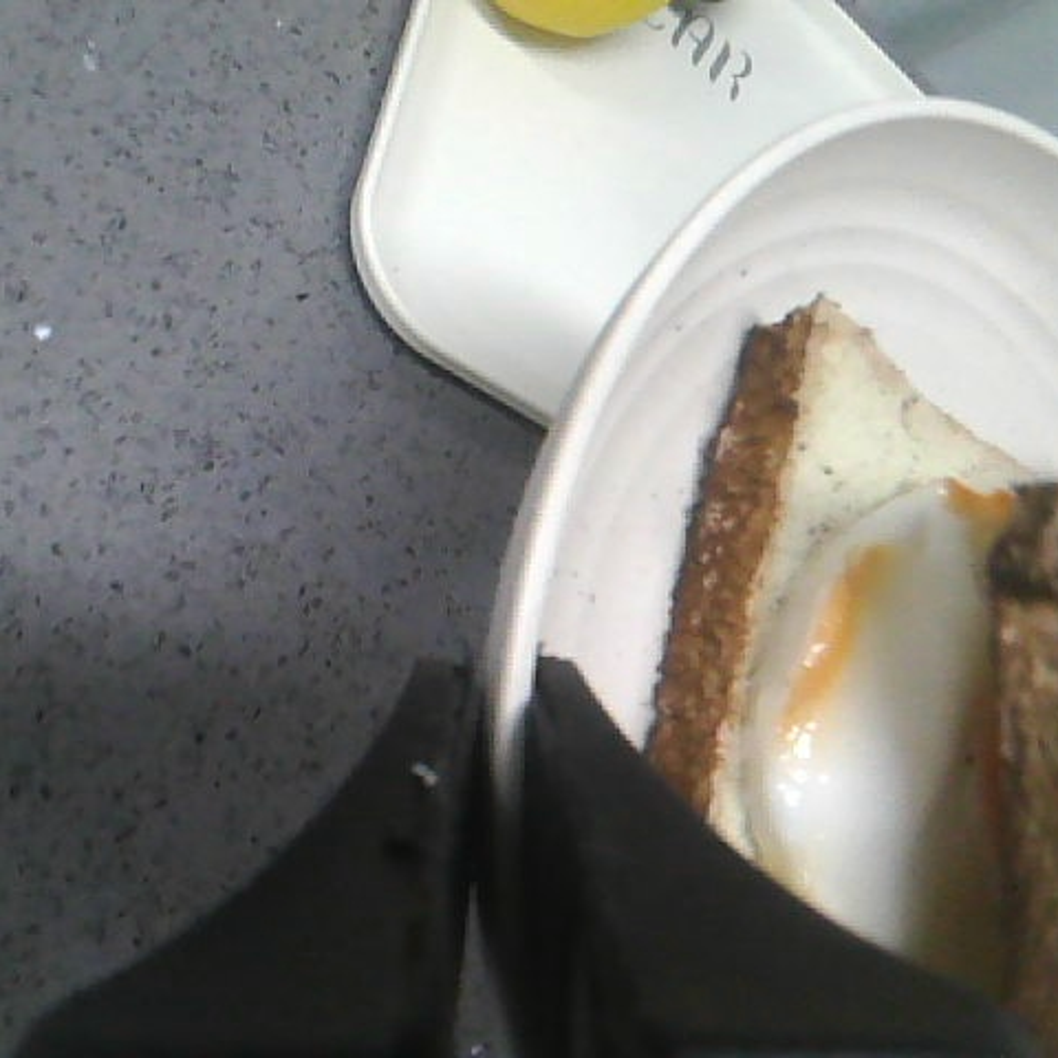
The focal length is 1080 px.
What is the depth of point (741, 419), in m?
0.166
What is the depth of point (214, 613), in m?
0.232
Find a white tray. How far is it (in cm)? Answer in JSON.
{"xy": [536, 164], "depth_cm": 34.0}
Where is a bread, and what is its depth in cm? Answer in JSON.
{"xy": [829, 430], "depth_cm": 16.5}
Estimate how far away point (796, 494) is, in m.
0.161
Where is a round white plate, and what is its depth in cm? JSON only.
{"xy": [1034, 307], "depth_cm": 19.6}
